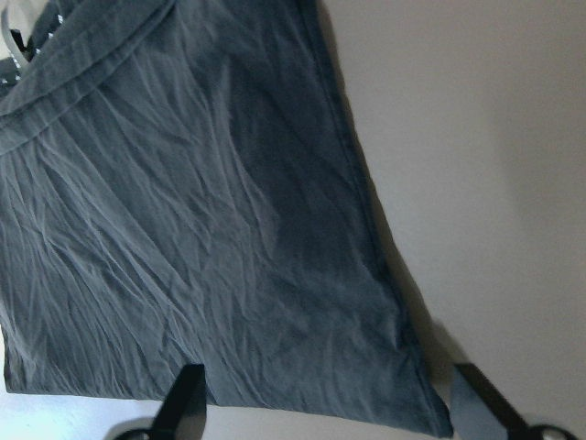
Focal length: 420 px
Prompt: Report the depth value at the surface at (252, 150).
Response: I'd estimate 0.227 m.

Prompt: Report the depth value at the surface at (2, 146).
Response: I'd estimate 0.362 m.

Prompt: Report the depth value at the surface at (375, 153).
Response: I'd estimate 0.201 m.

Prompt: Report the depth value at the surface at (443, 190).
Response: I'd estimate 0.188 m.

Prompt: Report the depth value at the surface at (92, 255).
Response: I'd estimate 0.347 m.

